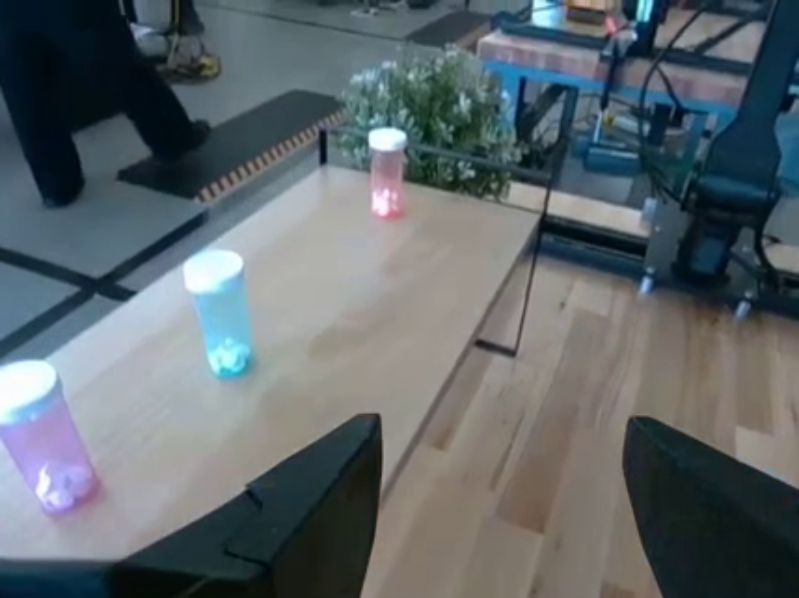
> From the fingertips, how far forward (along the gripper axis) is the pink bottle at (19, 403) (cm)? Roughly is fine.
Approx. 9 cm.
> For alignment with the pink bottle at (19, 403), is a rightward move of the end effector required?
nope
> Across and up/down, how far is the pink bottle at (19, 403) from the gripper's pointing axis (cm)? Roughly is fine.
16 cm left, 4 cm down.
